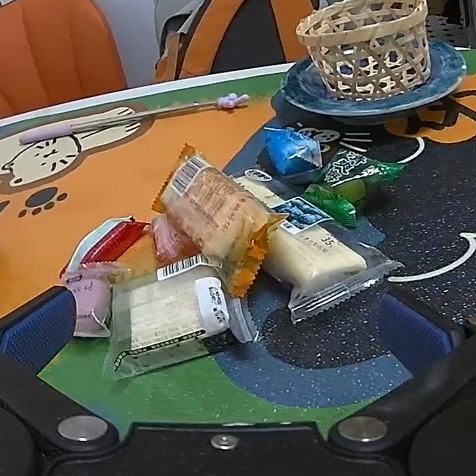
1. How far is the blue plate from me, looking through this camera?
That's 0.40 m.
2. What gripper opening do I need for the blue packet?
About 0.04 m, judging by the image.
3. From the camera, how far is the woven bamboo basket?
Close to 0.33 m.
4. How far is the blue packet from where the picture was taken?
It's about 0.32 m away.
